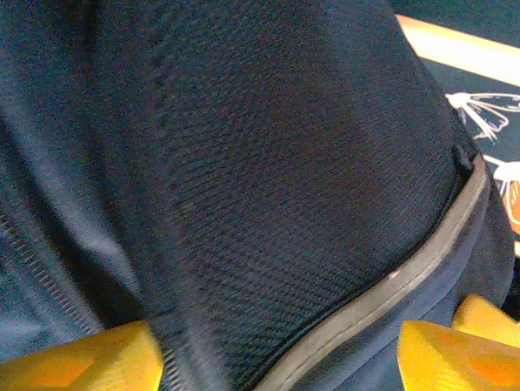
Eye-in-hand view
For this frame, decide whether the end effector is aligned with the grey piping strip at [406, 279] to within 30 mm.
A) Yes
B) No
Answer: B
Along the approach direction, how far must the gripper still advance to reach the grey piping strip at [406, 279]?
A) 56 mm
B) 18 mm
C) 32 mm
Answer: B
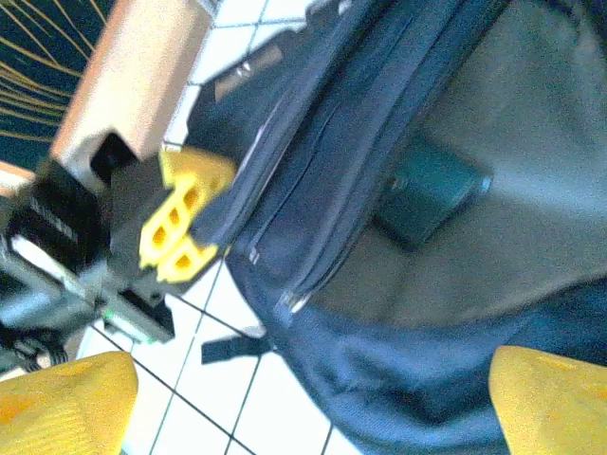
Along the approach direction, how far must the gripper still advance to reach the dark teal case at [427, 190]?
A) 250 mm
B) 174 mm
C) 84 mm
D) 121 mm
Answer: B
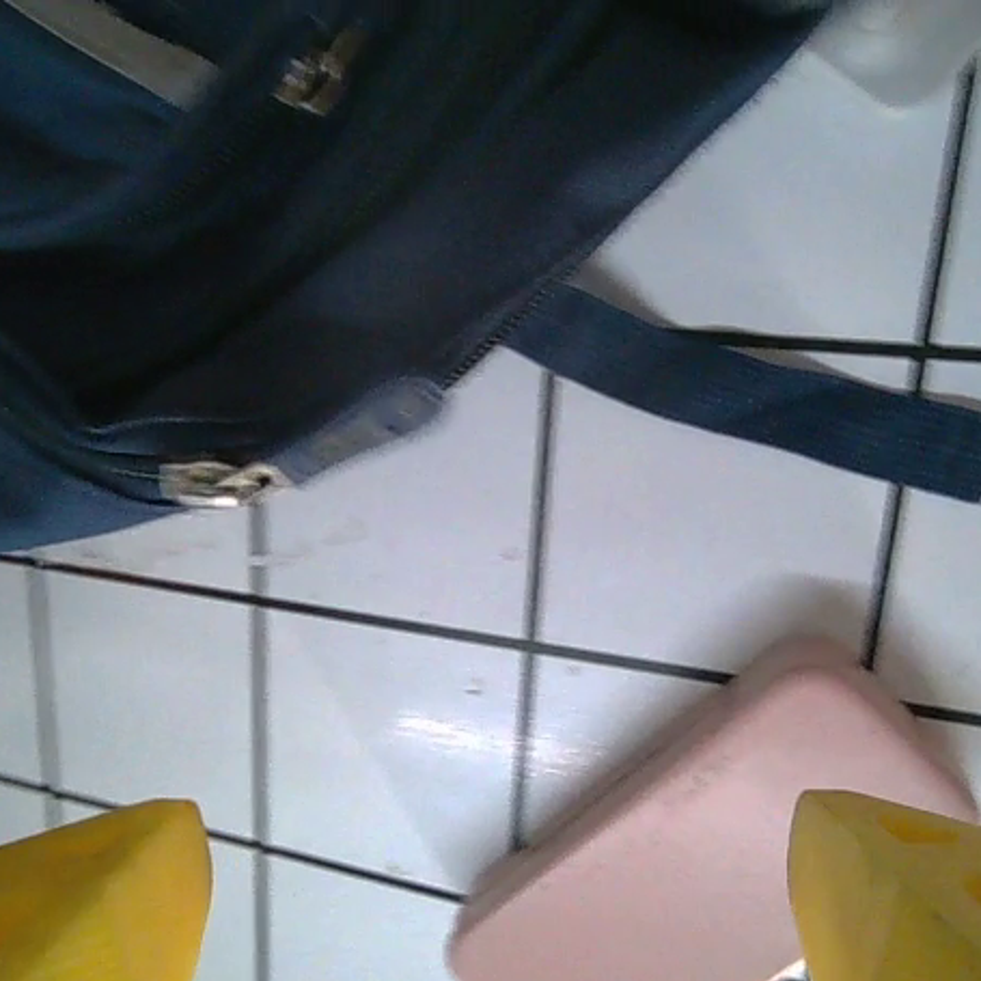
Along the approach direction, how far must the gripper still advance to reach the loose strap at [760, 397]?
A) 159 mm
B) 747 mm
C) 345 mm
Answer: A
